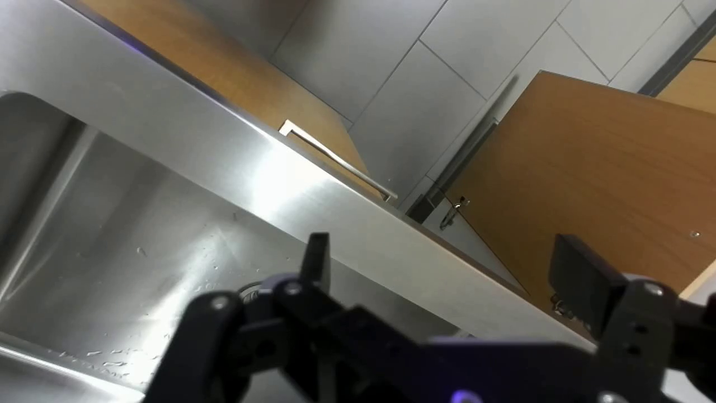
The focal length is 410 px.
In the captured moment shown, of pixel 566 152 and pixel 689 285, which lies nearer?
pixel 689 285

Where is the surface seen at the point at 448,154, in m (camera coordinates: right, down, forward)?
(0.328, -0.182, 1.544)

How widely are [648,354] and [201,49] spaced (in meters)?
0.61

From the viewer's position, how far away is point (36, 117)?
12.69 inches

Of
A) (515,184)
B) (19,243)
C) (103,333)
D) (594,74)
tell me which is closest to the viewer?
(19,243)

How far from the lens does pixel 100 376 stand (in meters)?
0.44

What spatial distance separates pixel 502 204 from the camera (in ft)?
4.05

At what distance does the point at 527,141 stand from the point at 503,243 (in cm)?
34.3

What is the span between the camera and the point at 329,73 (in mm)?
1326

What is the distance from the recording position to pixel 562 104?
3.960 ft

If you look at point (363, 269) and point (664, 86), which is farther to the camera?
point (664, 86)

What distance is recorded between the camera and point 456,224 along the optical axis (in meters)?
1.39

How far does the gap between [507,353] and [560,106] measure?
129.2cm

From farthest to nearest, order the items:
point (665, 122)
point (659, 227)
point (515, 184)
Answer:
point (515, 184) → point (665, 122) → point (659, 227)

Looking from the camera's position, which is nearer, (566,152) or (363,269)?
(363,269)

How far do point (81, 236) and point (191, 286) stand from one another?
0.11 meters

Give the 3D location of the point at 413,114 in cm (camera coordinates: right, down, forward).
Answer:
(18.3, -31.2, 144.5)

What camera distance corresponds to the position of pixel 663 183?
0.83m

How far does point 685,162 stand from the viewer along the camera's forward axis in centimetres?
81.6

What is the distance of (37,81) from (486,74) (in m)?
1.36

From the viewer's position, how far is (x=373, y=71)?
4.436 feet

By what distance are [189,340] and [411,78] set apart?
1.39 metres

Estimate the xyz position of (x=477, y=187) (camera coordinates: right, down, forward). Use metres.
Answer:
(0.391, -0.053, 1.380)
